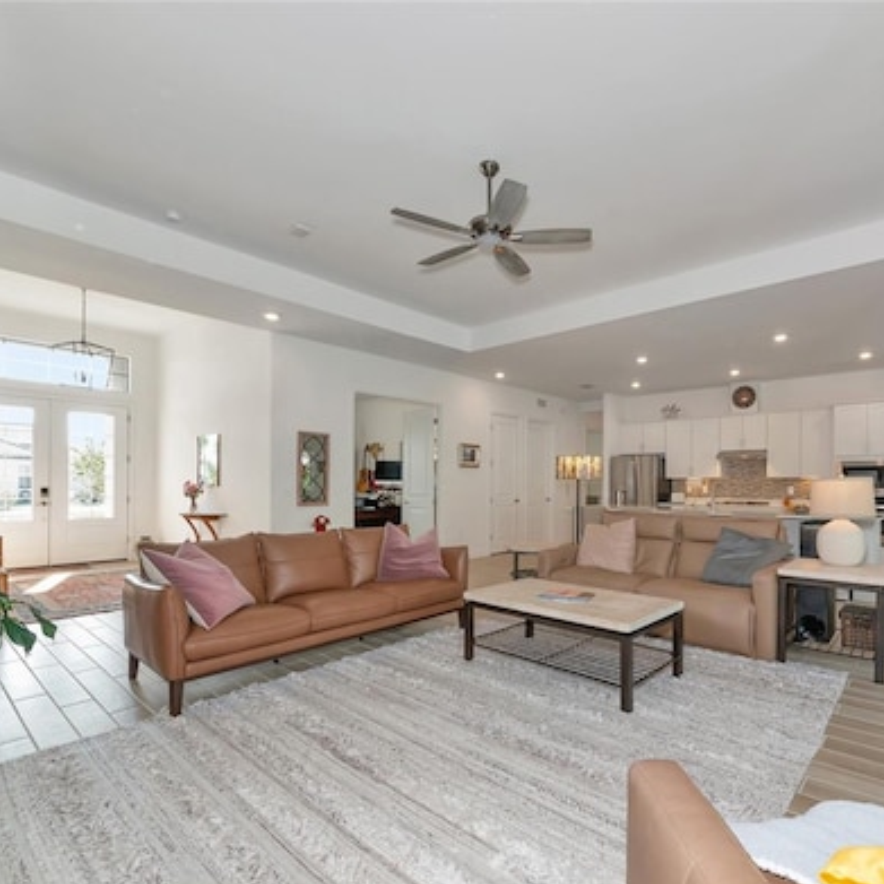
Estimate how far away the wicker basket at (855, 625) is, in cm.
374.8
